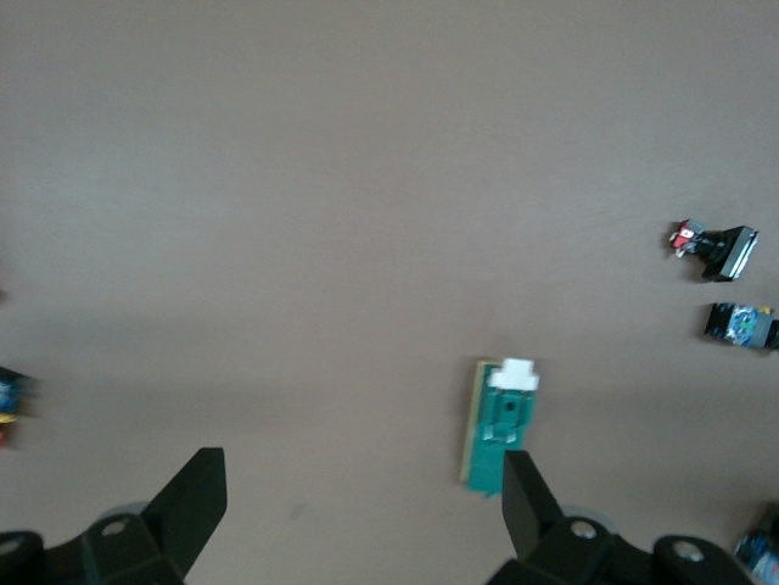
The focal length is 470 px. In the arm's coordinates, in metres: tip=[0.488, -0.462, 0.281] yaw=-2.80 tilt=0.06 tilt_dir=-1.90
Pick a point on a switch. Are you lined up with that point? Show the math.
Switch: at (500, 425)
Where the gripper would land: (372, 350)
Offset right in the picture ≈ 0.114 m
Offset up in the picture ≈ -0.066 m
Picture right, in the arm's axes = (cos(yaw), sin(yaw)) = (cos(-2.80), sin(-2.80)) = (-0.942, -0.335)
Picture up, in the arm's axes = (-sin(yaw), cos(yaw)) = (0.335, -0.942)
Move = offset right × picture right + offset up × picture up = 0.114 × (-0.942, -0.335) + (-0.066) × (0.335, -0.942) = (-0.129, 0.024) m
New position = tip + move = (0.488, -0.462) + (-0.129, 0.024) = (0.359, -0.438) m
Distance to move = √((-0.129)² + 0.024²) = 0.131 m
Lined up (within 0.02 m)? 0.131 ≥ 0.02, so no
